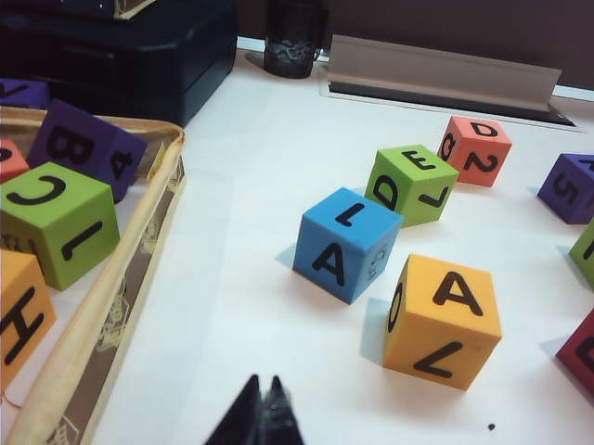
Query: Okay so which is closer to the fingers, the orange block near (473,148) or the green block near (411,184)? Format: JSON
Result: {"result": "green block"}
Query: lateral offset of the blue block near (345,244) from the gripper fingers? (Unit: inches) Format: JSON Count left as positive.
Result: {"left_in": -1.3}
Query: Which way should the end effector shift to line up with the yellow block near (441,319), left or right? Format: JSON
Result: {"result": "right"}
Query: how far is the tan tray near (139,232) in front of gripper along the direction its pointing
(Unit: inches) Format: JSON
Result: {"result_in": 5.7}
